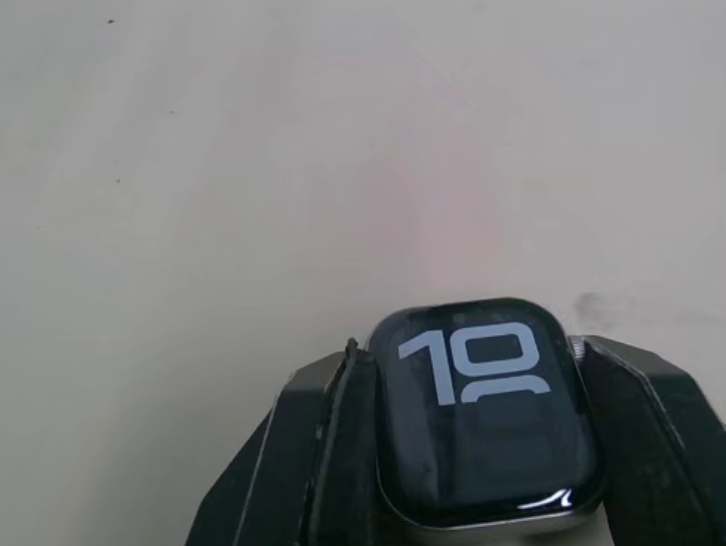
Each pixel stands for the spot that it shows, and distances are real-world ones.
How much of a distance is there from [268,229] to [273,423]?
7.4 cm

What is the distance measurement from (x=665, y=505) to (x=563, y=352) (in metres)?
0.034

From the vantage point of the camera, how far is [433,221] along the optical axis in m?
0.135

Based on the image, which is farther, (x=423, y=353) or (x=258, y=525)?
(x=423, y=353)

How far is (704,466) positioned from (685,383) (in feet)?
0.044

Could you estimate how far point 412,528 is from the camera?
8.4 cm

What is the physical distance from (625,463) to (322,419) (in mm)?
42

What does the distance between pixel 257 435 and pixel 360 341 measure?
0.175 ft

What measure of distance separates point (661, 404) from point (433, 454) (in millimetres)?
34

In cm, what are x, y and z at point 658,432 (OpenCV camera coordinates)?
(3.5, 1.9, 6.5)

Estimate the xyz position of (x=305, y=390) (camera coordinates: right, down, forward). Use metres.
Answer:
(-0.007, 0.015, 0.076)

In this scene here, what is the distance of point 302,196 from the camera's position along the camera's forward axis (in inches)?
5.58

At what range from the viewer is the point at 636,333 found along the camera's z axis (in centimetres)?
11.6

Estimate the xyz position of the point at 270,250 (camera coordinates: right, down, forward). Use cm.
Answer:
(-2.1, -0.5, 13.4)

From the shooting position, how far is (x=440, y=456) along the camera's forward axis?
8.6 centimetres

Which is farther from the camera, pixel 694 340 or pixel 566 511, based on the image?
pixel 694 340

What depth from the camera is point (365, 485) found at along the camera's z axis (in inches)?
2.72

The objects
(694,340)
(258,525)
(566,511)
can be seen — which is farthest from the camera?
(694,340)

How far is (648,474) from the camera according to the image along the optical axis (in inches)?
2.64

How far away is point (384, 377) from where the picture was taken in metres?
0.095

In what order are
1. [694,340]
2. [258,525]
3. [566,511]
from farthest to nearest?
1. [694,340]
2. [566,511]
3. [258,525]

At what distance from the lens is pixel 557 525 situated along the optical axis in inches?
3.25

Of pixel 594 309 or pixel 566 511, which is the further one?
pixel 594 309
